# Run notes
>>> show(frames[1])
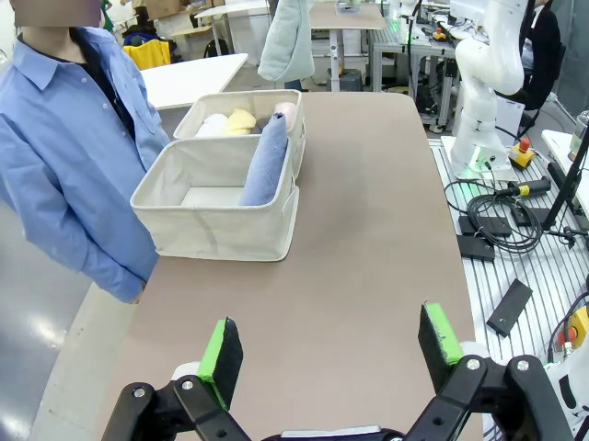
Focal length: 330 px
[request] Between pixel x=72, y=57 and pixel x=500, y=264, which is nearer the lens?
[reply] Pixel x=72, y=57.
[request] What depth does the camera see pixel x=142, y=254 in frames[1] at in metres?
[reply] Roughly 0.783 m.
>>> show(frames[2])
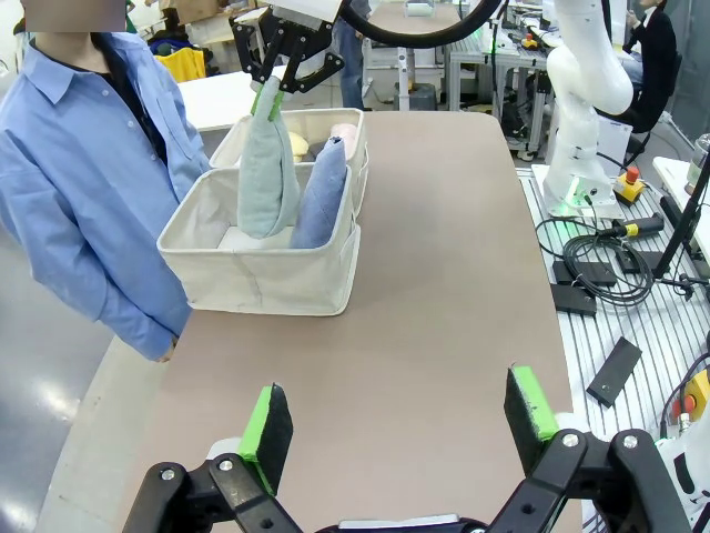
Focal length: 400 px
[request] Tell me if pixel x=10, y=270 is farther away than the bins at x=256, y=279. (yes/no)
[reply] Yes.
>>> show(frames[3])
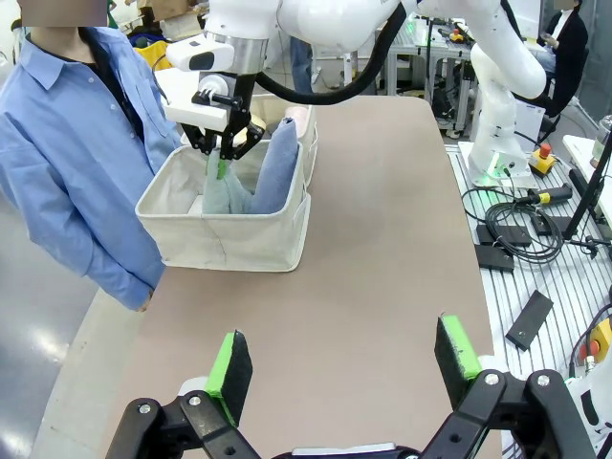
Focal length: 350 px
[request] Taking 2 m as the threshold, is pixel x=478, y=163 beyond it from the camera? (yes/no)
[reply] No.
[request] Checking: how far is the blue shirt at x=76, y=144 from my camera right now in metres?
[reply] Roughly 0.560 m.
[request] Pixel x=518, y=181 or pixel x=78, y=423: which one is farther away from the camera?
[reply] Pixel x=78, y=423.
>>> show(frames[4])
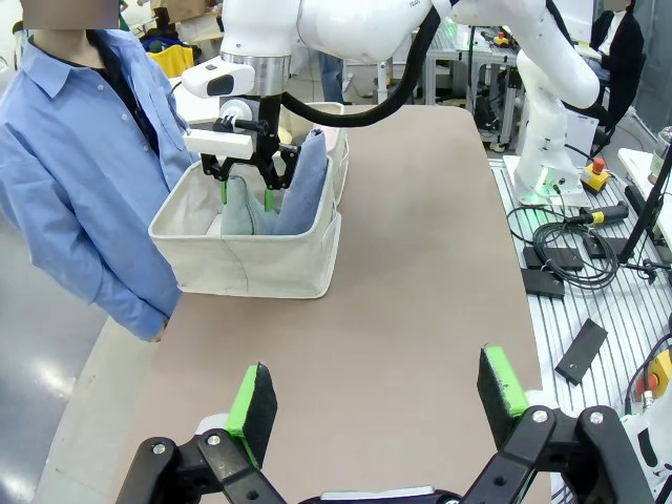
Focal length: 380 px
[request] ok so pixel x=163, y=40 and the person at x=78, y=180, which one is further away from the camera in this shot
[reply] Pixel x=163, y=40.
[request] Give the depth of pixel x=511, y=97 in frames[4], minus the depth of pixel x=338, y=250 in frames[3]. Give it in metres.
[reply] 1.637 m.
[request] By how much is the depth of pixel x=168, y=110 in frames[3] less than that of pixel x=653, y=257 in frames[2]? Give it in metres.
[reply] 0.433 m.
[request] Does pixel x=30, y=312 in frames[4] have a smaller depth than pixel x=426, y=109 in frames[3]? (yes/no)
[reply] No.
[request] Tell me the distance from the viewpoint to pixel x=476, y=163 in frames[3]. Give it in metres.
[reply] Roughly 0.977 m.
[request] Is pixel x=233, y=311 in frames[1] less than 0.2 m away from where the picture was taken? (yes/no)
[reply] No.
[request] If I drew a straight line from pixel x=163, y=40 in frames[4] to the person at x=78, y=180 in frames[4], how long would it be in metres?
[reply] Roughly 4.164 m.
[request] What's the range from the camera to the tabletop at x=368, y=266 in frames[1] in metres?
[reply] Roughly 0.589 m.
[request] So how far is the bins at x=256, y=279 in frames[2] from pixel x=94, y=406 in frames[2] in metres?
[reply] Roughly 1.470 m.
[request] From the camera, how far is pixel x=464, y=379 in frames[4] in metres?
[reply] Roughly 0.493 m.
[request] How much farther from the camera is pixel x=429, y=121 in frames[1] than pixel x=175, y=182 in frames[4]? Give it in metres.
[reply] 1.793 m.
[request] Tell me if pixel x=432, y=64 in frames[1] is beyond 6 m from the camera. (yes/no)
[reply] No.
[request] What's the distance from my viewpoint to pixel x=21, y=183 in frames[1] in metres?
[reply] Roughly 0.477 m.
